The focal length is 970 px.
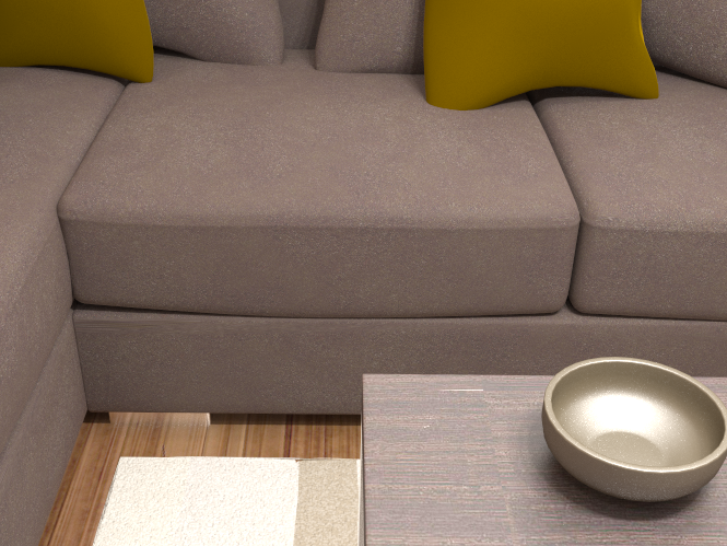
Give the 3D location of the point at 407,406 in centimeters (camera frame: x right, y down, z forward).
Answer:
(6, 18, 128)

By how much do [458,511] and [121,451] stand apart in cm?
111

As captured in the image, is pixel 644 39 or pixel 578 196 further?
pixel 644 39

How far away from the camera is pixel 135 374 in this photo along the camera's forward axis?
6.57 ft

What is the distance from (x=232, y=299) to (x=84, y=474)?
48 cm

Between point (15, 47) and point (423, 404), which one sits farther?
point (15, 47)

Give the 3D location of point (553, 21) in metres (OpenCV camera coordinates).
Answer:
(0.42, -0.55, 2.16)

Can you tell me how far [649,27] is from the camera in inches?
93.3

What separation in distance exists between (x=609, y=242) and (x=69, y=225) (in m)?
1.02

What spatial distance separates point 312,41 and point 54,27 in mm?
690

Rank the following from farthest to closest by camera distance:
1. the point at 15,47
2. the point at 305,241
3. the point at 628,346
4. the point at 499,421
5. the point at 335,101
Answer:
1. the point at 15,47
2. the point at 335,101
3. the point at 628,346
4. the point at 305,241
5. the point at 499,421

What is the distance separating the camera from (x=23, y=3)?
2.30 metres

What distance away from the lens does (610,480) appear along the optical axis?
3.56ft

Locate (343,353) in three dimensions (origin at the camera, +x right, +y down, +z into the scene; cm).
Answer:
(-4, 17, 198)

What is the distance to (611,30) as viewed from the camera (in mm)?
2194

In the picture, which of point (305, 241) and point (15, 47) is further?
point (15, 47)

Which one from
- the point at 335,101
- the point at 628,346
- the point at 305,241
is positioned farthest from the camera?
the point at 335,101

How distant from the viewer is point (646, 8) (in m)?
2.35

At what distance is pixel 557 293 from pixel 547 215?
17 cm

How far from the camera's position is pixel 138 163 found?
1937 millimetres

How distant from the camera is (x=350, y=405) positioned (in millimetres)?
2049

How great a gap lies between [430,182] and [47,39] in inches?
41.6

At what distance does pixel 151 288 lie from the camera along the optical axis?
6.19 ft
